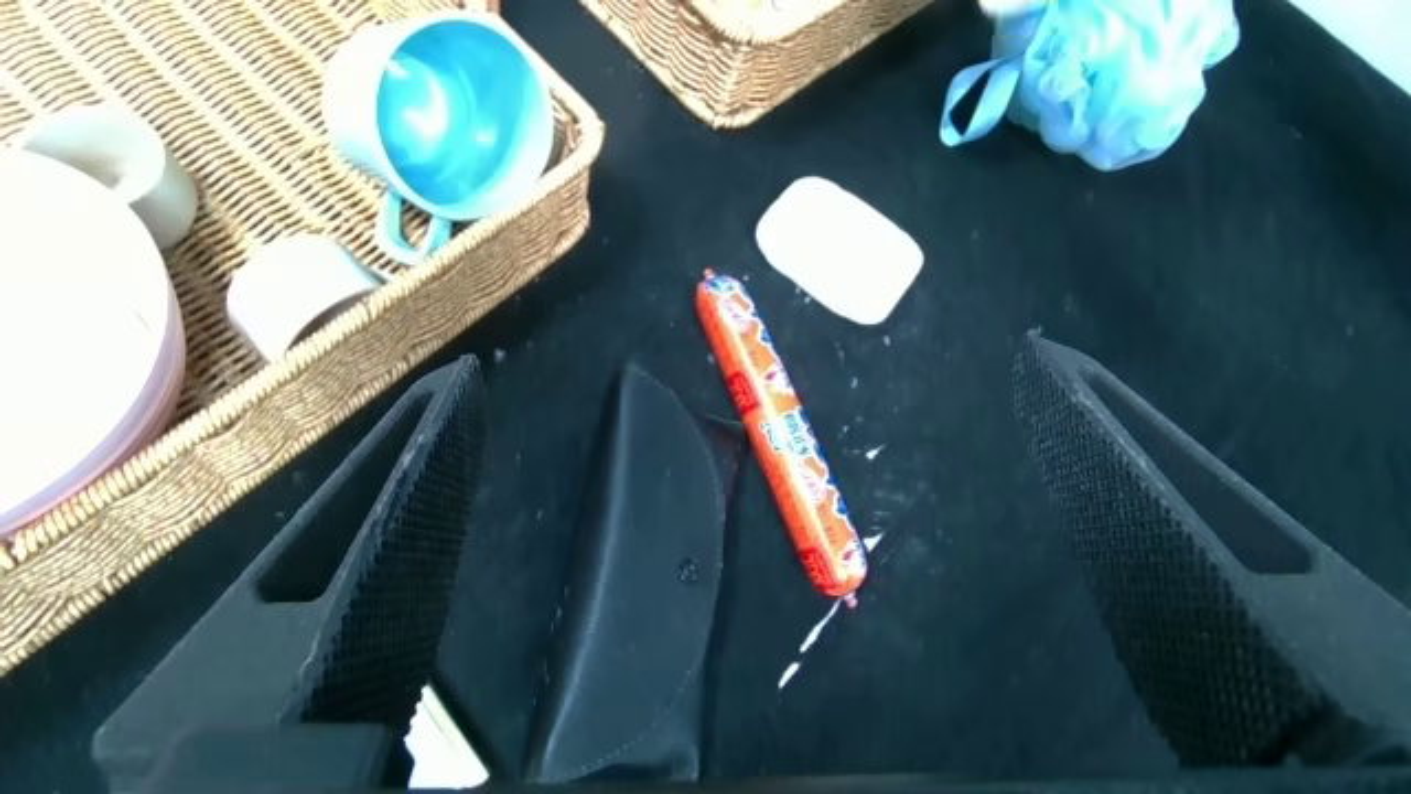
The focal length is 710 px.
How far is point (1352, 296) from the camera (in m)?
0.473
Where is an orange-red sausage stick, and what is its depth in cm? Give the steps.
Position in the image: (752, 367)
Edge pixels: (756, 449), (810, 425)
Span in pixels = √((810 − 756)² + (449 − 425)²) = 59 px
Actual span ≈ 2.8 cm
Depth = focal length × actual span / span in pixels = 710 × 2.8 / 59 = 33.7 cm
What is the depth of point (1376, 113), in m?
0.555
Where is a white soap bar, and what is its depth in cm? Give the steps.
Position in the image: (834, 245)
Edge pixels: (777, 203), (901, 296)
Span in pixels = √((901 − 777)² + (296 − 203)²) = 155 px
Actual span ≈ 8.7 cm
Depth = focal length × actual span / span in pixels = 710 × 8.7 / 155 = 39.9 cm
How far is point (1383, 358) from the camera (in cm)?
45.6
